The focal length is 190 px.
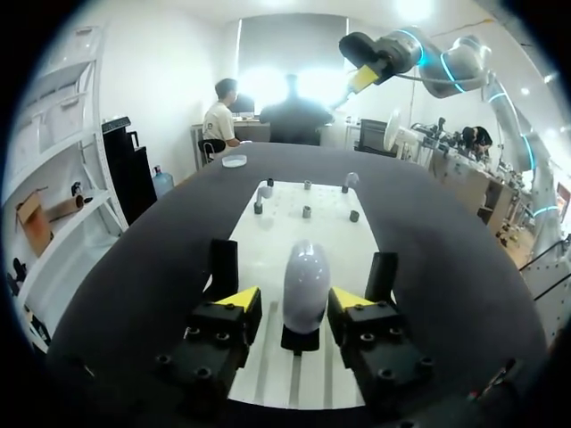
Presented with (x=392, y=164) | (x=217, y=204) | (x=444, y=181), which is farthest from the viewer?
(x=444, y=181)

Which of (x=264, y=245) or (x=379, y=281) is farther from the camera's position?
(x=264, y=245)

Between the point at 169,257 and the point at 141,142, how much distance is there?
190.3 cm

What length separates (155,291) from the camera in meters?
0.129

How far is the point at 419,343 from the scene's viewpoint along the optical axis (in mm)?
97

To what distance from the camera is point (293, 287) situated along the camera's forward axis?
8.7 centimetres

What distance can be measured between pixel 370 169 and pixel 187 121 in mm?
2328

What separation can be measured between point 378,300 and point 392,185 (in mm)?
315

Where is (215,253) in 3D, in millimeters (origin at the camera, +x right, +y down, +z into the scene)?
(-56, 25, 124)

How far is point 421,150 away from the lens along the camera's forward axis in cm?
188.5

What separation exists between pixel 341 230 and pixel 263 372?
165 millimetres

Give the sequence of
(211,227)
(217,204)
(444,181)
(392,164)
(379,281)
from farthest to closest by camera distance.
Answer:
(444,181) > (392,164) > (217,204) > (211,227) > (379,281)

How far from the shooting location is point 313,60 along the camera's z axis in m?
1.886

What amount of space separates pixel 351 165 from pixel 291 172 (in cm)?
17.8

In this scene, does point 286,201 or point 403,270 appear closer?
point 403,270

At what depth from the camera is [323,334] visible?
108mm

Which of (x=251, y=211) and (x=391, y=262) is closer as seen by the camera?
(x=391, y=262)

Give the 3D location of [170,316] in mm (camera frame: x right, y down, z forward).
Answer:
(-100, 80, 113)

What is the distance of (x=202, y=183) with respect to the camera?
32.8cm

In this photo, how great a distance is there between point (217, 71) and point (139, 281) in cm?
309.1

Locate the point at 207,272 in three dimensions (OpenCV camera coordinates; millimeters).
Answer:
(-81, 51, 158)

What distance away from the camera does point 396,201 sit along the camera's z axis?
29.8cm

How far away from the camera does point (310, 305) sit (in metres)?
0.085
